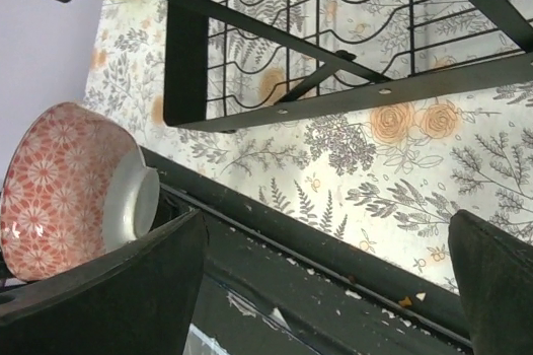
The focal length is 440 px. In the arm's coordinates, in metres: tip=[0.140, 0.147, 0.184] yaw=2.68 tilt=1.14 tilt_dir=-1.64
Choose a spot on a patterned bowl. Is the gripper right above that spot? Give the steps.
Patterned bowl: pixel (79, 199)
Going straight down, the gripper lands at: (505, 216)
Gap right in the picture ≈ -0.170 m
Gap up in the picture ≈ 0.010 m
Picture right, in the arm's axes = (cos(yaw), sin(yaw)) = (cos(2.68), sin(2.68)) = (-0.895, 0.445)
Picture up, in the arm's axes = (-sin(yaw), cos(yaw)) = (-0.445, -0.895)
Move = gap right × picture right + gap up × picture up = -0.170 × (-0.895, 0.445) + 0.010 × (-0.445, -0.895) = (0.148, -0.085) m
Target = tip + move = (0.140, 0.147) + (0.148, -0.085) = (0.288, 0.062) m
Length of the move = √(0.148² + (-0.085)²) = 0.171 m
Lined up (within 0.02 m)? 0.171 ≥ 0.02, so no
